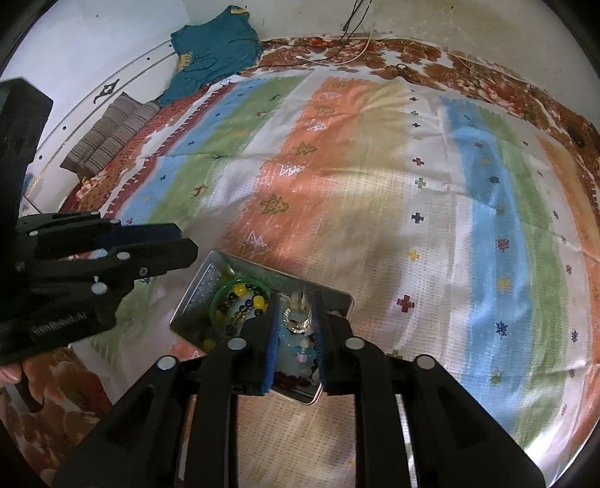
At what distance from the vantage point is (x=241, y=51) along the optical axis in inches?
25.62

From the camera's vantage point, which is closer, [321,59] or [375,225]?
[375,225]

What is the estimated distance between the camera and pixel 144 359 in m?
0.216

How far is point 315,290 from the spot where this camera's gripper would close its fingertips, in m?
0.058

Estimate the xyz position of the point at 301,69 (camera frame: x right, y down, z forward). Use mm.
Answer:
(5, -552, 570)

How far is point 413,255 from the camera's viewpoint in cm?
24.6

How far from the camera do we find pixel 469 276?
22.0 cm

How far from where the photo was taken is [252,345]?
0.260ft

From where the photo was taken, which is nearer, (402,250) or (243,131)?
(402,250)

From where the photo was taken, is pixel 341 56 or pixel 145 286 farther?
pixel 341 56

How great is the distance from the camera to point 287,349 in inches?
8.14

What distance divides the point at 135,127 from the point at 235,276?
2.405 ft

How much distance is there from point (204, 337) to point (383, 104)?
528mm

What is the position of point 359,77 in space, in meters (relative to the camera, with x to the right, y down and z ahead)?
(0.164, -0.466, 0.499)

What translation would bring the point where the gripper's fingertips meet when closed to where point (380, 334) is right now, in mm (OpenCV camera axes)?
(79, 52, 79)

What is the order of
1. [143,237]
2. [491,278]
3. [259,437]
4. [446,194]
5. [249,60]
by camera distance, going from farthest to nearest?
[249,60] > [446,194] > [491,278] > [259,437] > [143,237]

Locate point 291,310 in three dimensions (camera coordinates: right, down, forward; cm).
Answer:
(-0.4, 3.5, 12.2)

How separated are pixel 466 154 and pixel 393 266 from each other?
0.917 ft

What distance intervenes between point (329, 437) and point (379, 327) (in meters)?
0.122

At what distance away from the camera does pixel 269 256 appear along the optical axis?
0.277m

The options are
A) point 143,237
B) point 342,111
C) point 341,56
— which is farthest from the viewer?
point 341,56

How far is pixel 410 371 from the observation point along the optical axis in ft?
0.212

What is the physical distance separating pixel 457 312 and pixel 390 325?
0.267ft

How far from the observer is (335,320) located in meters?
0.097

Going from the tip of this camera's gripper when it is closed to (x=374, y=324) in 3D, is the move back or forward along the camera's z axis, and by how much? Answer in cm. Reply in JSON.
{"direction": "forward", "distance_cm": 8.6}

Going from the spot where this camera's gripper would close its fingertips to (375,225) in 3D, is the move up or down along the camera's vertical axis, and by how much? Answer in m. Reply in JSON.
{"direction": "up", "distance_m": 0.061}

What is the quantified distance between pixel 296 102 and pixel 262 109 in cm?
8.0
